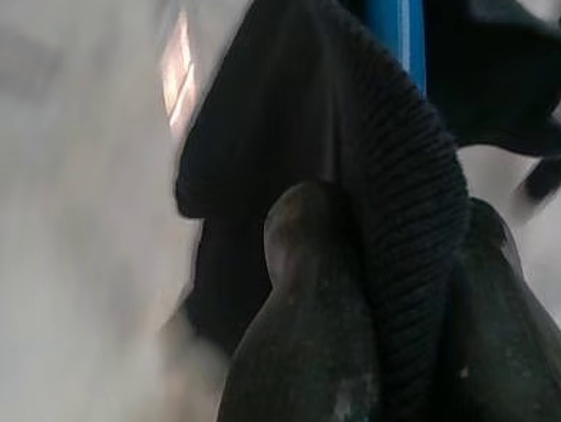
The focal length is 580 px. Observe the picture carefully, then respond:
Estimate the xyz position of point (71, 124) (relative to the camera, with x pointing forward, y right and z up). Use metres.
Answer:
(0.971, -0.341, 0.143)

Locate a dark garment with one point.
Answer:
(368, 122)

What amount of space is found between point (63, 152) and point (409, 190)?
0.957m

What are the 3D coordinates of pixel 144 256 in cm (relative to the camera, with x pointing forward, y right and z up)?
(85.0, -19.4, -6.5)

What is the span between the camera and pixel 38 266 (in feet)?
2.827

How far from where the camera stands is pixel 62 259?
862 mm

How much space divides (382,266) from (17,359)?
857 mm

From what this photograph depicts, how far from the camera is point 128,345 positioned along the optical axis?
797 millimetres

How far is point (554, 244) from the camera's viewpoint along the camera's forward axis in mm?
806

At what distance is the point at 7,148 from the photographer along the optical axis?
960 millimetres

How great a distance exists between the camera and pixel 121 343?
2.624 feet

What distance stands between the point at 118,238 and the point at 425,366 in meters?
0.847

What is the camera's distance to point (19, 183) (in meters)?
0.927

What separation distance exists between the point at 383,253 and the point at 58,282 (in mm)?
856

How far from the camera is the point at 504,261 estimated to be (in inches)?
2.47
